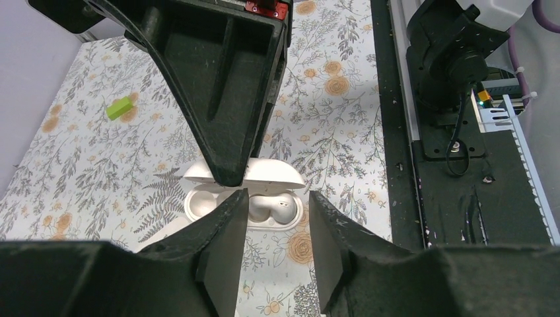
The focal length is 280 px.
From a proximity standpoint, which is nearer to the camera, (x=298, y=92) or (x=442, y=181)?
(x=442, y=181)

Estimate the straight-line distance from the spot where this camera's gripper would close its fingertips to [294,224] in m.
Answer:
0.02

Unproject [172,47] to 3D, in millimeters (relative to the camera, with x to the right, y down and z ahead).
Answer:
(-54, -57, 141)

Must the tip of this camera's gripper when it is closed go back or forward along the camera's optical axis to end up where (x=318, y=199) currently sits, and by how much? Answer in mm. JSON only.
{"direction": "back", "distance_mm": 21}

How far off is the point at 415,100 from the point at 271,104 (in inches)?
12.10

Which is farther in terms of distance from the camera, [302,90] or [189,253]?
[302,90]

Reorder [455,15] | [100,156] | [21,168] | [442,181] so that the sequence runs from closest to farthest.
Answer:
1. [455,15]
2. [442,181]
3. [100,156]
4. [21,168]

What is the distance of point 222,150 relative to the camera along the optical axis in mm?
140

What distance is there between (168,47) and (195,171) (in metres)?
0.06

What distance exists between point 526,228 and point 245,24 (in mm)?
361

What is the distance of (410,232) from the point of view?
0.35 meters

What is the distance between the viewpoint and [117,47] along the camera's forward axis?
0.68 m

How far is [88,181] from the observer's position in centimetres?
50.5

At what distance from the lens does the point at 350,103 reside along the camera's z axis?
440 millimetres

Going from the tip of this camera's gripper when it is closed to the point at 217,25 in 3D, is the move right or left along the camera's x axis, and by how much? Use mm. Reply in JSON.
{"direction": "left", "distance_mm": 28}

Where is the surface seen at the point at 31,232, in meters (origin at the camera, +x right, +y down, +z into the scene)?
(-0.433, 0.123, 0.486)

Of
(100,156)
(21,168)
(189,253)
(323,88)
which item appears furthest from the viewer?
(21,168)

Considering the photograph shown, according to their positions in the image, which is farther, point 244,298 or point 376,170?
point 376,170

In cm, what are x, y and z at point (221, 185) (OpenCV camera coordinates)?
(-3.0, 1.2, 14.1)

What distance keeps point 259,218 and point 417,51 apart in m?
0.28

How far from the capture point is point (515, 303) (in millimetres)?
30

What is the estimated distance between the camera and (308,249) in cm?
35.9

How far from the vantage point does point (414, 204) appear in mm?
362

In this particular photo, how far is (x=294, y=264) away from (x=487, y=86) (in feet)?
1.19

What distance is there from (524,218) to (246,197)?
13.19 inches

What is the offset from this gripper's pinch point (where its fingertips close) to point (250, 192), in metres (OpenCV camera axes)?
(-0.014, -0.002, 0.003)

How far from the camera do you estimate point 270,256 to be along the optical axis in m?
0.37
